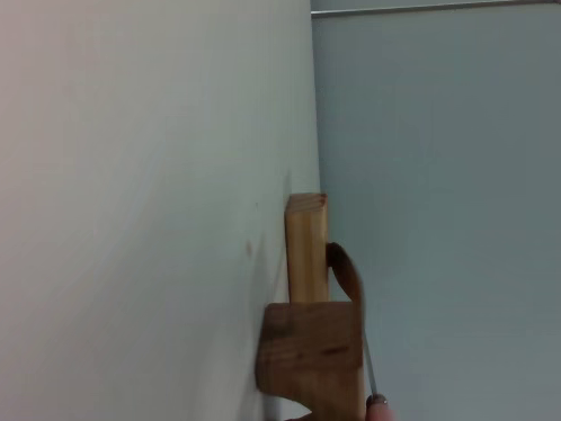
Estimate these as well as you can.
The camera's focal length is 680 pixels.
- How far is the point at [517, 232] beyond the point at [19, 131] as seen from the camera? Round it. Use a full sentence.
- From the camera, the point at [517, 232] is more distant than the point at [19, 131] by 0.41 m.
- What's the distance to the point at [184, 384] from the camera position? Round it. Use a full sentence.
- Looking through the camera, the point at [184, 384] is about 0.12 m away.
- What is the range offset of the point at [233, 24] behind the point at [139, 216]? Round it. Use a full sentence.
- Depth-wise, the point at [233, 24] exceeds the point at [139, 216] by 0.08 m.
